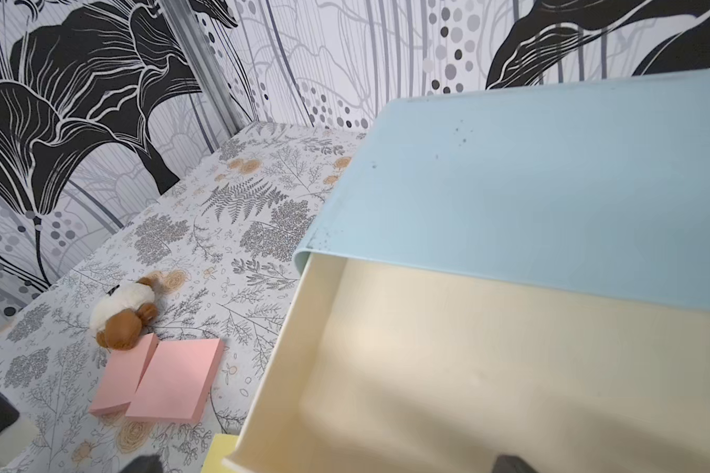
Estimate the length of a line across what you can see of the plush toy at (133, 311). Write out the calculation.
True size: about 5.9 cm
Endpoints: (108, 292), (149, 323)
Size in pixels = sqrt((149 - 108)^2 + (323 - 292)^2) = 51 px
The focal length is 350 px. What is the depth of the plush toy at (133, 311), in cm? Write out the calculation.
Depth = focal length * true size / size in pixels = 350 * 5.9 / 51 = 40.5 cm
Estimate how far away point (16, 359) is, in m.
0.457
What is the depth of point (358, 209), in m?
0.170
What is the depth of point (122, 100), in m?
0.608
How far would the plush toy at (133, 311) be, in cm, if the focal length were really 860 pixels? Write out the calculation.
Depth = focal length * true size / size in pixels = 860 * 5.9 / 51 = 99.5 cm
